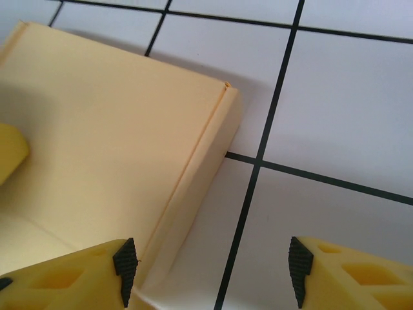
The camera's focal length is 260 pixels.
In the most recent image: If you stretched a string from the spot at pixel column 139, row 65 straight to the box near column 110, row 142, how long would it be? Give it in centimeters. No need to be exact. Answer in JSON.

{"answer_cm": 5}

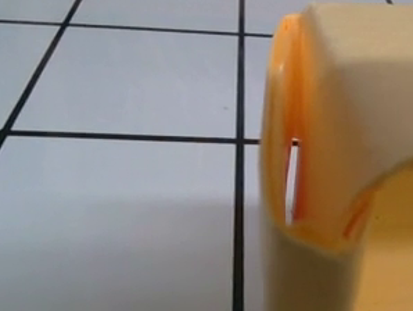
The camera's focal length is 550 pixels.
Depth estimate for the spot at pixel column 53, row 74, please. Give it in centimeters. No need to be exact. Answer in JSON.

{"answer_cm": 28}

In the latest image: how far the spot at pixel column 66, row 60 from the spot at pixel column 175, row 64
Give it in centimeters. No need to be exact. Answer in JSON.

{"answer_cm": 5}

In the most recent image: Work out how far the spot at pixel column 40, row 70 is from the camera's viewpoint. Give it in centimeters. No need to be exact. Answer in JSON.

{"answer_cm": 28}

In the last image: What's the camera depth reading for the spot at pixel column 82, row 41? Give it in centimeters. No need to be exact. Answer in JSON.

{"answer_cm": 31}

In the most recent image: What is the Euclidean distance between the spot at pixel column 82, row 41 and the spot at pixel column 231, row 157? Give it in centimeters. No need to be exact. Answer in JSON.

{"answer_cm": 13}

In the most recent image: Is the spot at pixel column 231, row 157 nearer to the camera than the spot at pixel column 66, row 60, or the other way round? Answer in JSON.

{"answer": "spot at pixel column 231, row 157"}

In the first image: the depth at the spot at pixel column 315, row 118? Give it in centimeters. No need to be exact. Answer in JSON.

{"answer_cm": 15}

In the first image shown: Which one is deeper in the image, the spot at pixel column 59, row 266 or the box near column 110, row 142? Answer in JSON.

{"answer": "box near column 110, row 142"}

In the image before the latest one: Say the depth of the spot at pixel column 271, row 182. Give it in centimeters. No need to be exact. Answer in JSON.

{"answer_cm": 15}

